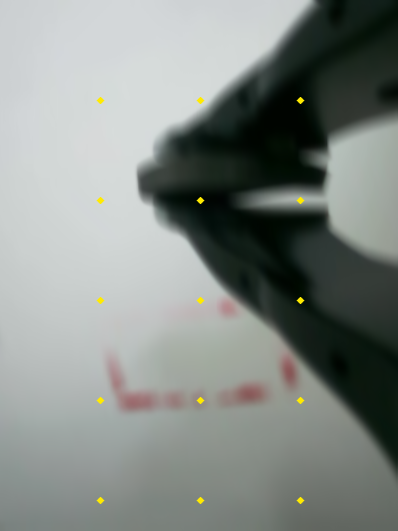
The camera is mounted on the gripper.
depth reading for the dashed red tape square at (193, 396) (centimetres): 40.0
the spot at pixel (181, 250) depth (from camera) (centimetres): 34.3
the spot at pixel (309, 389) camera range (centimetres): 35.9
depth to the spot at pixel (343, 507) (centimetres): 39.9
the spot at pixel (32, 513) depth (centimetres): 54.9
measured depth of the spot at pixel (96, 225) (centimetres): 36.0
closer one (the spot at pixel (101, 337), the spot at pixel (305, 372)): spot at pixel (305, 372)
